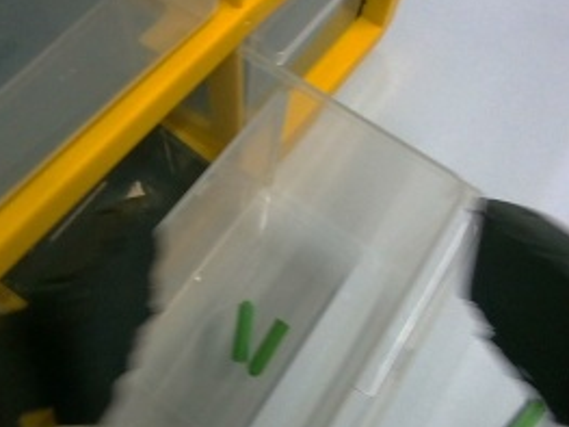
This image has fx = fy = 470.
Please tell me the depth of point (500, 259) as seen from the camera. I need it in millimetres.
81
Please tell me the depth of point (448, 79) as seen from the camera. I need it in millimetres.
294
Please tell me the depth of point (94, 42) as seen from the camera. I need it in millimetres.
107
Please tell me the depth of point (388, 356) as seen from the camera. I need it in millimetres.
122
Please tell me the depth of point (89, 347) as seen from the camera. I need it in millimetres.
64
Please tell me the depth of point (89, 113) as seen from the camera. I need it in millimetres.
120
From where this photo was taken, how far away is point (91, 304) (millimetres)?
65
Straight-line distance, point (91, 304) to point (388, 356) (millimetres)?
82
